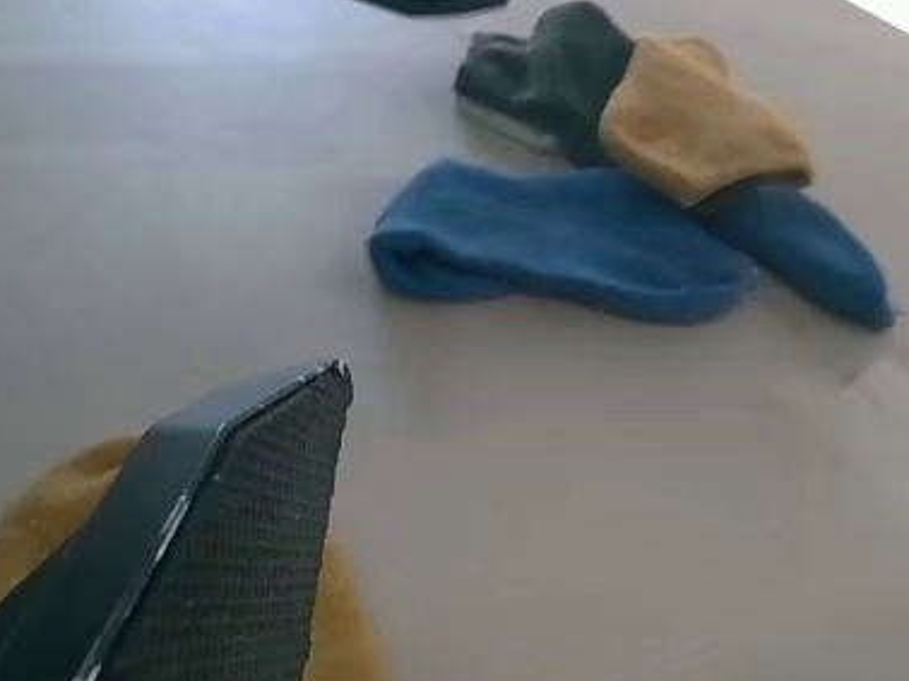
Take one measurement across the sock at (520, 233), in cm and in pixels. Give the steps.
True size ≈ 13.5 cm
Opposite edges: (380, 220), (742, 256)
Size in the image = √((742 − 380)² + (256 − 220)²) = 364 px
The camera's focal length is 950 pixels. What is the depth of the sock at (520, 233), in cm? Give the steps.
Distance from the camera = focal length × true size / size in the image = 950 × 13.5 / 364 = 35.2 cm
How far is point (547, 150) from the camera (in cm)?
41.6
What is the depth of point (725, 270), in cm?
35.0
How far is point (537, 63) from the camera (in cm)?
42.6
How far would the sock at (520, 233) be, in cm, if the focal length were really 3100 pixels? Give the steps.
Distance from the camera = focal length × true size / size in the image = 3100 × 13.5 / 364 = 115.0 cm
